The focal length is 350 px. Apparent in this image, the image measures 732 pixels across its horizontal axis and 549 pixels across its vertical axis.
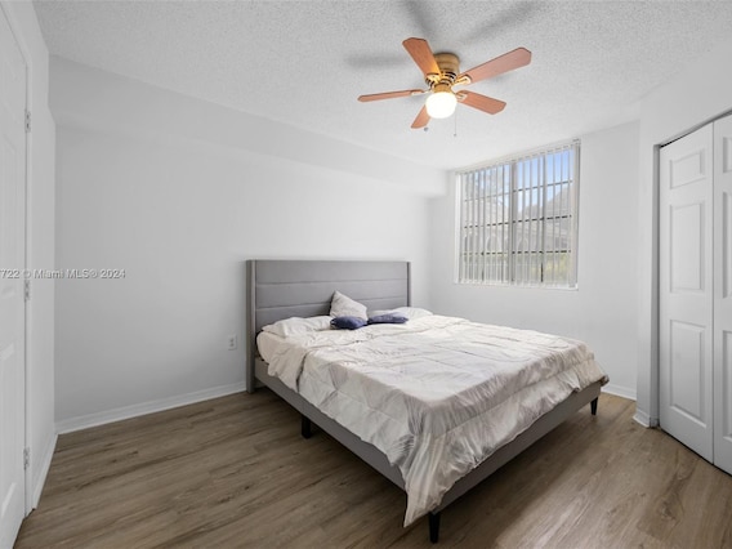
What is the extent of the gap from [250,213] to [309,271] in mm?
878

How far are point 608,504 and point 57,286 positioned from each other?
400 centimetres

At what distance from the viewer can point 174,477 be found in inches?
85.6

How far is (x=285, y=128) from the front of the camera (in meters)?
3.52

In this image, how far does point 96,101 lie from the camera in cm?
261

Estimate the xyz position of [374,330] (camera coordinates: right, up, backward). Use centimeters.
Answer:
(9, -56, -345)

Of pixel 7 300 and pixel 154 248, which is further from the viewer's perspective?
pixel 154 248

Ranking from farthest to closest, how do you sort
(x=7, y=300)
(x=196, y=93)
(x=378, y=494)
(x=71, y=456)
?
(x=196, y=93) → (x=71, y=456) → (x=378, y=494) → (x=7, y=300)

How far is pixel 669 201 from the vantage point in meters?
2.67

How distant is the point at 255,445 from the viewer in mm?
2553

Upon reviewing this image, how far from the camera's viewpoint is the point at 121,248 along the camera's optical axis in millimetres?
2974

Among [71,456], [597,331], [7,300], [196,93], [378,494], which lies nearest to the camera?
[7,300]

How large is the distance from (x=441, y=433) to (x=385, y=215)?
3548mm

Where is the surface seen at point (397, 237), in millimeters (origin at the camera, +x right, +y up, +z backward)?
(459, 528, -5000)

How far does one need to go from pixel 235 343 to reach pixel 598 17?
3794 millimetres

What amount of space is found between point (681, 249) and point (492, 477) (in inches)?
85.4

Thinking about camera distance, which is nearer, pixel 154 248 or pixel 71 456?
pixel 71 456

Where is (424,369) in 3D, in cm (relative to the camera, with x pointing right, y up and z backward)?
(39, -62, -227)

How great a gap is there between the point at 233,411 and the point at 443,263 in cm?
344

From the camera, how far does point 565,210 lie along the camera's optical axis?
12.7 ft

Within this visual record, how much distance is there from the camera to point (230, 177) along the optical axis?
3523mm

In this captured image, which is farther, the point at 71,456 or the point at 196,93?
the point at 196,93

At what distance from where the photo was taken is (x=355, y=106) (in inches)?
123
